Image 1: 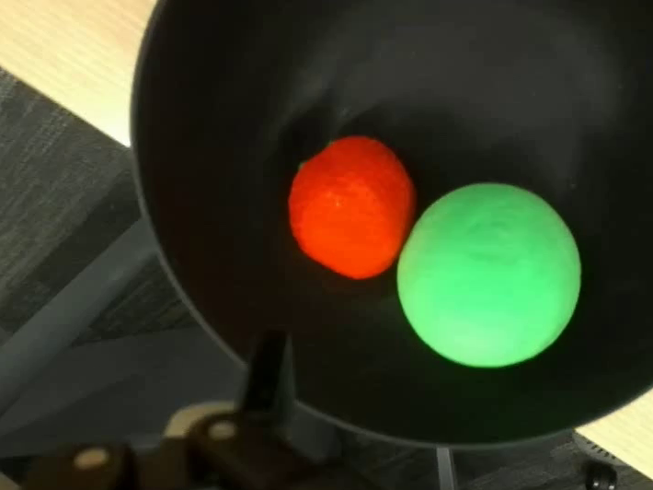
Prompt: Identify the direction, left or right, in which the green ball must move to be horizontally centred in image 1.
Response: Left.

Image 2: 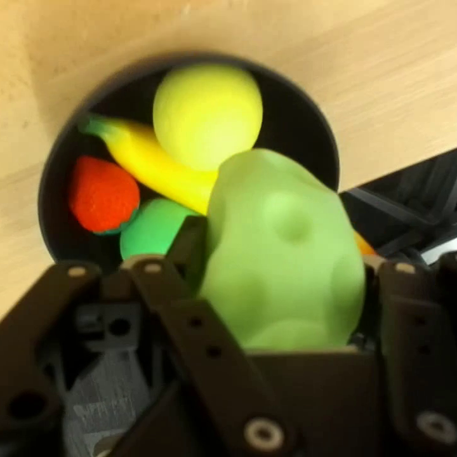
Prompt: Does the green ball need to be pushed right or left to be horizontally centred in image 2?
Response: Right.

